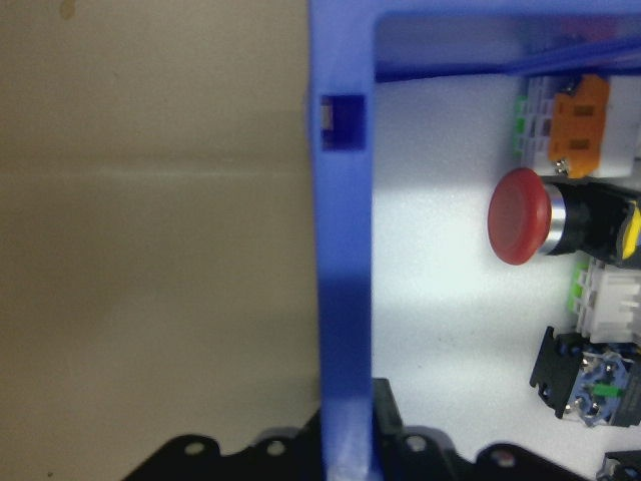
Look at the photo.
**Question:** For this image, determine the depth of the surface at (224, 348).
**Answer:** 26.1 centimetres

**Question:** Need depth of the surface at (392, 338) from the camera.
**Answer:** 23.1 centimetres

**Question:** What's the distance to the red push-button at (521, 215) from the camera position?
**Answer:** 18.9 centimetres

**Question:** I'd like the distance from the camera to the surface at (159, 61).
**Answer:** 22.6 centimetres

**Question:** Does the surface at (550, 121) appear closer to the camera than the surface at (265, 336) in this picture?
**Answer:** yes

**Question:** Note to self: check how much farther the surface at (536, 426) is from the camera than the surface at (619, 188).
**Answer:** 6.2 centimetres

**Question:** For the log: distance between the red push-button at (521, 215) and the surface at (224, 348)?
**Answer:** 17.0 centimetres

